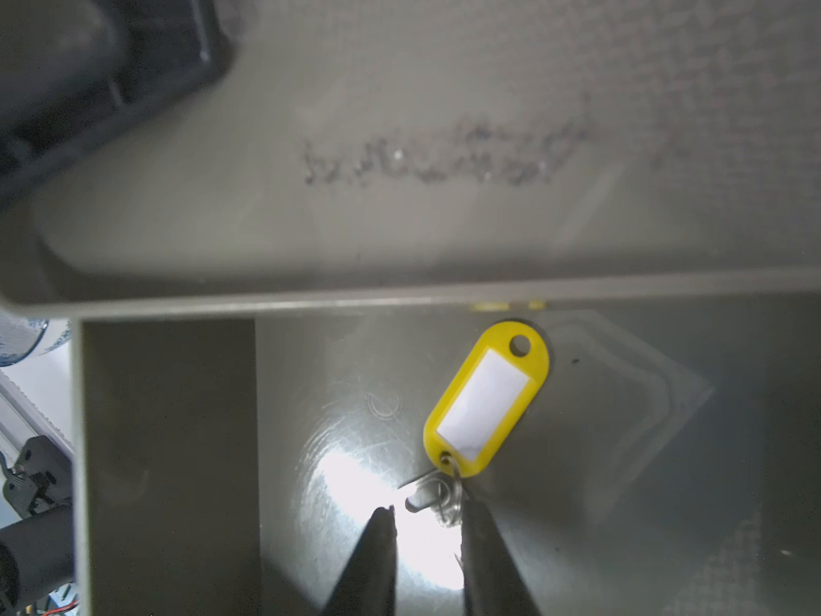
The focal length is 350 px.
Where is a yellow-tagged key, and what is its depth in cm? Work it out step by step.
Location: (500, 378)
Edge pixels: (441, 468), (532, 327)
Apparent span = √((532 - 441)² + (468 - 327)²) = 168 px
Physical span ≈ 5.1 cm
Depth = focal length · physical span / apparent span = 350 · 5.1 / 168 = 10.6 cm
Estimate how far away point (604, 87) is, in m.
0.05
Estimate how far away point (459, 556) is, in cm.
11.4
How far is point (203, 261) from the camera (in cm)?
6.4
